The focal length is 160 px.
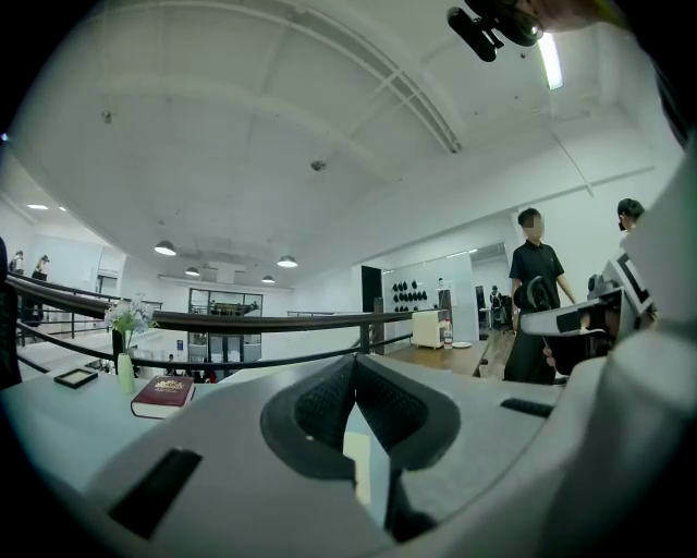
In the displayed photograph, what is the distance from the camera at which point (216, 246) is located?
4.528 meters

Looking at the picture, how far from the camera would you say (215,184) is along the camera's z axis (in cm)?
244.6

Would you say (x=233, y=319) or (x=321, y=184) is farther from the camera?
(x=321, y=184)

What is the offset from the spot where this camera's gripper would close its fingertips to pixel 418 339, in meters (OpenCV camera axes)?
(0.528, 0.429, 1.072)

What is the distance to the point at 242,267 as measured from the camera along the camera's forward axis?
5172 mm

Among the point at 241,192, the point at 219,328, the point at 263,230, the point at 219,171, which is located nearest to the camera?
the point at 219,328

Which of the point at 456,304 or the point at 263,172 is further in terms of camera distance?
the point at 456,304

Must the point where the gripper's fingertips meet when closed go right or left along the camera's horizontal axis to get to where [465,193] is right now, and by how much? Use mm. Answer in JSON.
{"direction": "right", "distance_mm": 1640}

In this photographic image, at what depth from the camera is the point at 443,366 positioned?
72.8cm

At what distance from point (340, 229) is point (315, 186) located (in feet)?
4.087

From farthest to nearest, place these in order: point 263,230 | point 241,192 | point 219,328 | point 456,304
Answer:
1. point 263,230
2. point 456,304
3. point 241,192
4. point 219,328

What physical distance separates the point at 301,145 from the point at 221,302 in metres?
5.826

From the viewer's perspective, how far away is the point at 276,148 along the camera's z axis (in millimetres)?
2052

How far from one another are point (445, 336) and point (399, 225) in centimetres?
219.6

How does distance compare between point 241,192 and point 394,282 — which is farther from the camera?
point 394,282

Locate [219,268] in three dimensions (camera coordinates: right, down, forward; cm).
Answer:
(-445.4, -30.7, 474.9)

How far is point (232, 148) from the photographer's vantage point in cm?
186.3

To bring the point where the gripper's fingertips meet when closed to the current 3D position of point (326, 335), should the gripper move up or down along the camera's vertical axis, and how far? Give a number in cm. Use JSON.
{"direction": "down", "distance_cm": 71.2}

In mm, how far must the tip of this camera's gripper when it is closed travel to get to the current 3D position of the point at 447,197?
2788

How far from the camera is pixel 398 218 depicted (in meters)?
2.788

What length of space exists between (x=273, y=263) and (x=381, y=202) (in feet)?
15.166

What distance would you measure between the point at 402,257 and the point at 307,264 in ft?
9.516

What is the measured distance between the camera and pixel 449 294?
214.2 cm

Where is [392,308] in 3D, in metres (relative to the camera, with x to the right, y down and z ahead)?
(1.300, 0.957, 4.868)

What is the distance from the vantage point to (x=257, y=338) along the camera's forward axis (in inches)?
256.31

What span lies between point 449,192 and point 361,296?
3000 mm

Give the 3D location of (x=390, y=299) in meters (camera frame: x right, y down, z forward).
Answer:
(1.251, 0.666, 4.965)
